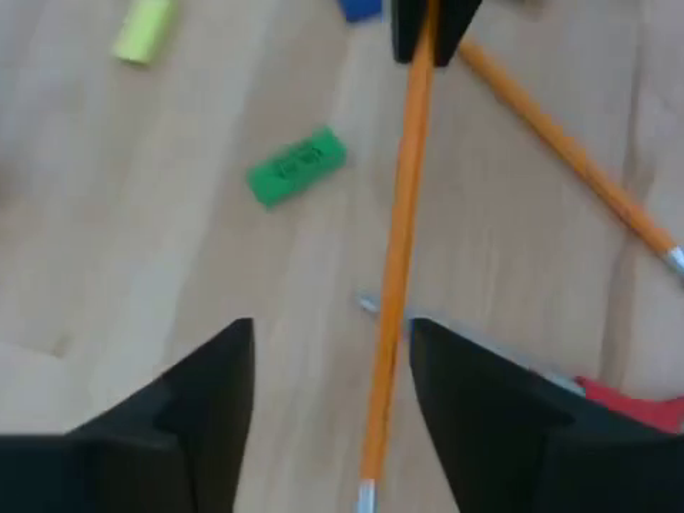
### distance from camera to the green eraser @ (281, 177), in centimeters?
around 22.5 centimeters

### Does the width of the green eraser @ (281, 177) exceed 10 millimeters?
yes

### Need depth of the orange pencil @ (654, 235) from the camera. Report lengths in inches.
around 7.7 inches

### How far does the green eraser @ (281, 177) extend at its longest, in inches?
around 1.9 inches

